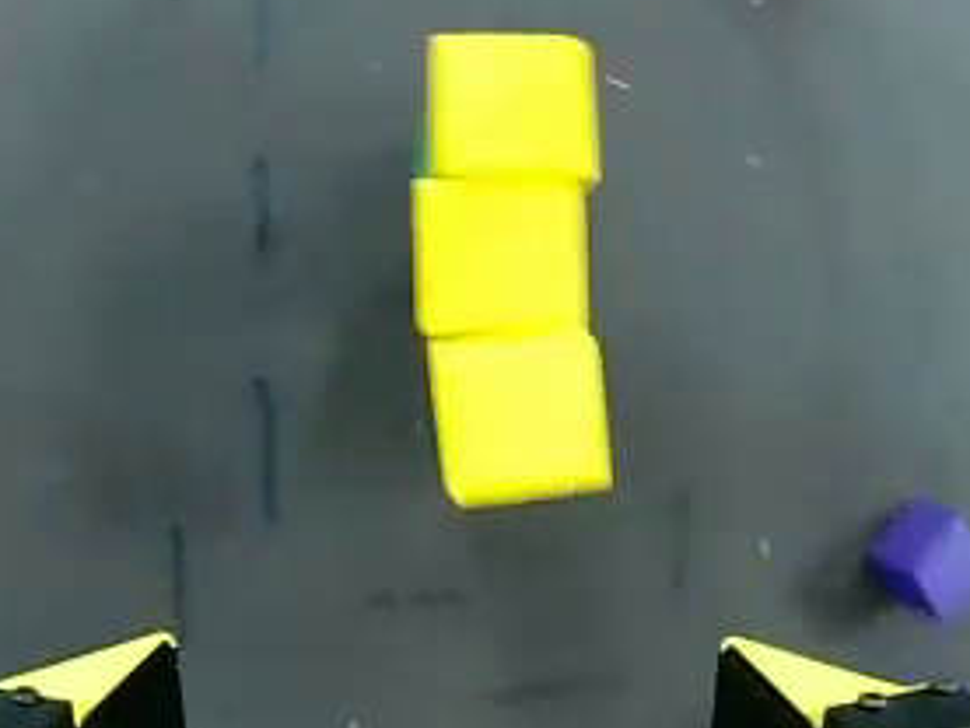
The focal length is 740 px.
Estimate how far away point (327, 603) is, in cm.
22.5
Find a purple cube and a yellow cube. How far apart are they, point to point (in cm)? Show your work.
Purple cube: pixel (926, 558), depth ≈ 20.8 cm
Yellow cube: pixel (523, 432), depth ≈ 13.9 cm
Offset in the image plane ≈ 15.8 cm
Depth offset = 20.8 - 13.9 = 6.9 cm
Straight-line distance = √(offset in the image plane² + depth offset²) = √(15.8² + 6.9²) = 17.2 cm
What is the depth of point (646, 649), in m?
0.23
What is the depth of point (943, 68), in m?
0.24
